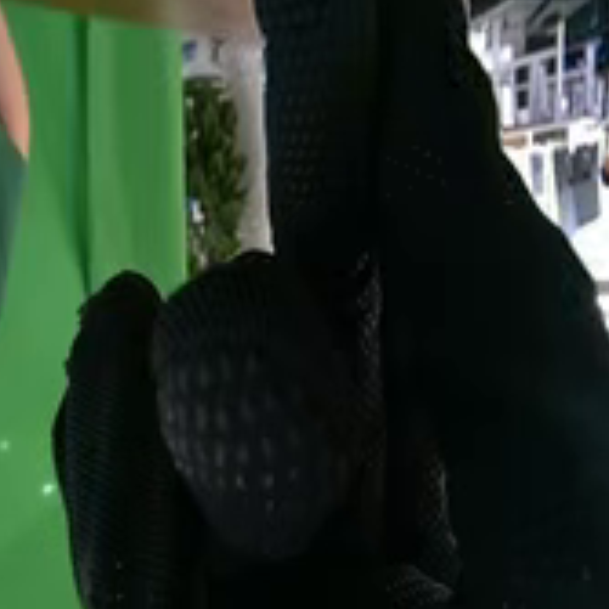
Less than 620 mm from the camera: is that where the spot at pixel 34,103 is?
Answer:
nope
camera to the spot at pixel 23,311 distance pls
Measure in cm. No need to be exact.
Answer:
approximately 104 cm
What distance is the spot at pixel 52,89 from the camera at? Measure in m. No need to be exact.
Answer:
approximately 1.12 m
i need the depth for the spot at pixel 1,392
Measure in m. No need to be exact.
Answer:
approximately 1.00 m
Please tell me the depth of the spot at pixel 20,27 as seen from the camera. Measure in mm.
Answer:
approximately 1051 mm
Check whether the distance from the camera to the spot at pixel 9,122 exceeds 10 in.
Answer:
yep
